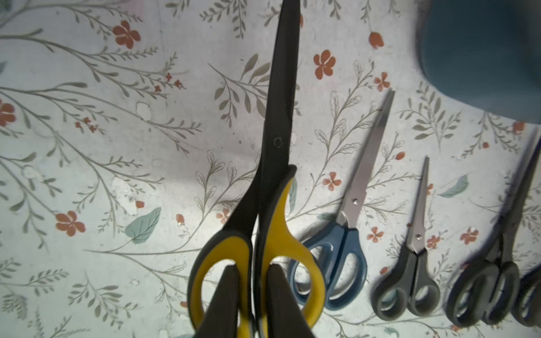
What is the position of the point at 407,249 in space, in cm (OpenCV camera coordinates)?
(11.9, 6.3, 15.3)

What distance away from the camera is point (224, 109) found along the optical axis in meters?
0.12

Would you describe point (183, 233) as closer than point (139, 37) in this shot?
No

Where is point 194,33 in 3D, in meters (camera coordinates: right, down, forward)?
(-0.039, -0.075, 0.113)

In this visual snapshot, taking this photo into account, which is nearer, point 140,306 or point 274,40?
point 274,40

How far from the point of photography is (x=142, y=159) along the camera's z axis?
12.6cm

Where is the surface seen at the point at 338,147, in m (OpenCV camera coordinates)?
(0.056, -0.014, 0.135)

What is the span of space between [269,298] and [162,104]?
11.7 cm

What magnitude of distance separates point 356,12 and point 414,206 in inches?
5.45

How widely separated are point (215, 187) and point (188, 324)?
0.11 m

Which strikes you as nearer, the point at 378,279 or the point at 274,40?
the point at 274,40

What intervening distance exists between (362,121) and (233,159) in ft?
0.31

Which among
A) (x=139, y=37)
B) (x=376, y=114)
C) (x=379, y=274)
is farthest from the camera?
(x=379, y=274)

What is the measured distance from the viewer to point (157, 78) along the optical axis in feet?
0.38

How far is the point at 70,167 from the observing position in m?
0.12

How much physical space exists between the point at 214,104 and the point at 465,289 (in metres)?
0.25

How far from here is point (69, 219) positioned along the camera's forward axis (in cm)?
13.0

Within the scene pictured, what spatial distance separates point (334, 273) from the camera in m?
0.14

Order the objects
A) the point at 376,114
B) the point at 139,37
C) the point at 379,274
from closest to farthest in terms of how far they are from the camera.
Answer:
the point at 139,37
the point at 376,114
the point at 379,274

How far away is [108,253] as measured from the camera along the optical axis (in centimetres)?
13.7

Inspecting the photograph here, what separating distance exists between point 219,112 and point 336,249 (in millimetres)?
125

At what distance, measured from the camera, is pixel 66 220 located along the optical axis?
130 millimetres

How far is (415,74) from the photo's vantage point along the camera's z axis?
0.423ft
